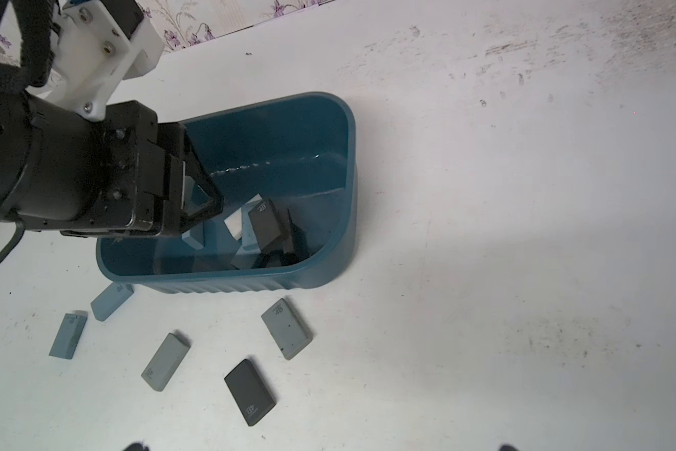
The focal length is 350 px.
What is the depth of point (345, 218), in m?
0.248
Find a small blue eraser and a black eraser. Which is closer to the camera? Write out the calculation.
Small blue eraser: at (69, 330), depth ≈ 37.4 cm
Black eraser: at (254, 401), depth ≈ 27.9 cm
Depths: 27.9 < 37.4
Answer: black eraser
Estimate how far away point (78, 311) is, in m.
0.394
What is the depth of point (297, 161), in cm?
36.8
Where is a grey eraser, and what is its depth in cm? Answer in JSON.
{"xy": [172, 350], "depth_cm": 32.3}
